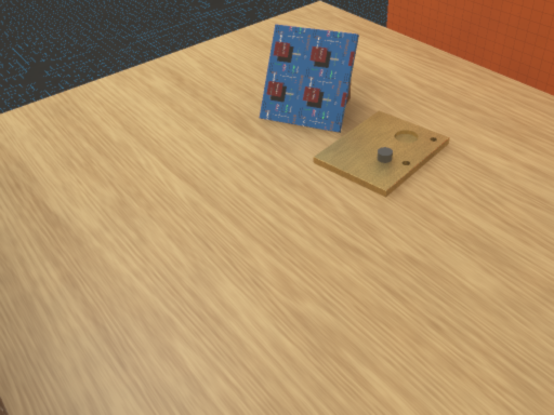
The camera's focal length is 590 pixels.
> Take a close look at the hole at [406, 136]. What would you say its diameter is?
1.3 inches
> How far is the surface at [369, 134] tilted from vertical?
90 degrees
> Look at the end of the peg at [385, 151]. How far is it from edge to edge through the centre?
0.8 inches
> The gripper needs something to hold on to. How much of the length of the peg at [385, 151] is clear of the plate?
0.4 inches
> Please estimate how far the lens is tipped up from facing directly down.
50 degrees
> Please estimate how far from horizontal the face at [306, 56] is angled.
56 degrees
